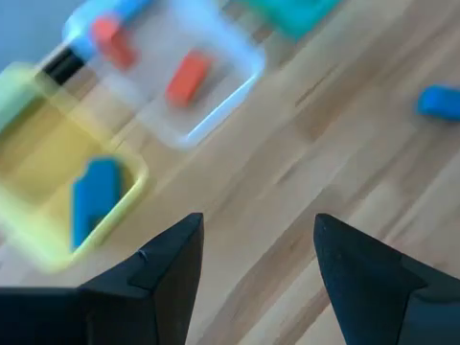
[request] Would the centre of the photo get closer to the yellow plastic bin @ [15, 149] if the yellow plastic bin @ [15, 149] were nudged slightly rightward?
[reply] yes
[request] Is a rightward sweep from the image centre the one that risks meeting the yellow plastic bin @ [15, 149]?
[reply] no
